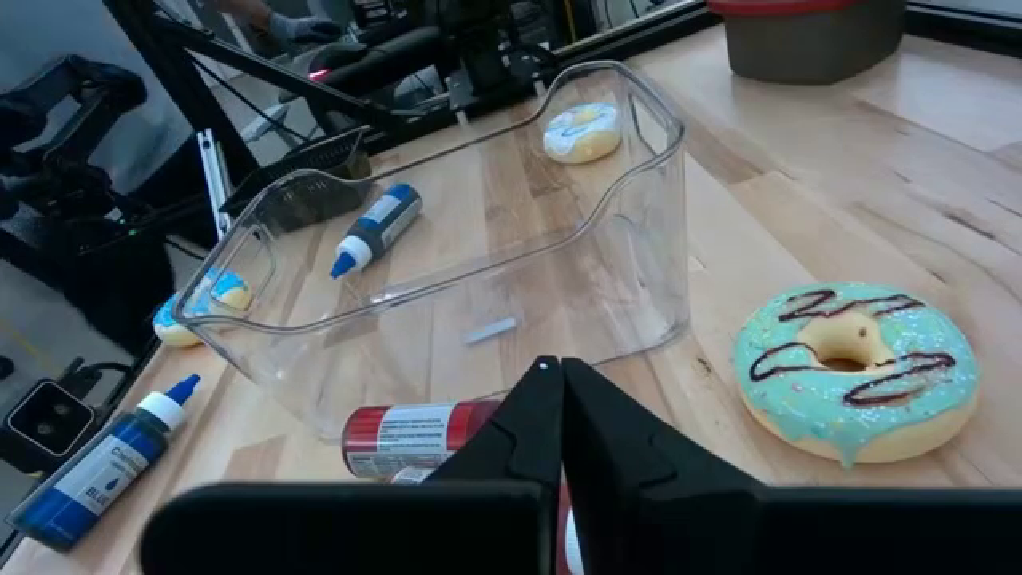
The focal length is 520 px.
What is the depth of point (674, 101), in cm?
51.4
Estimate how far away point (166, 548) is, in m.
0.035
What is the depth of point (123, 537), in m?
0.296
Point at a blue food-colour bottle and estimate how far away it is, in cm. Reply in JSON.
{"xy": [55, 516], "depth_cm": 29.0}
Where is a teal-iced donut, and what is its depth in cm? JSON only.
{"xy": [874, 414], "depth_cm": 18.0}
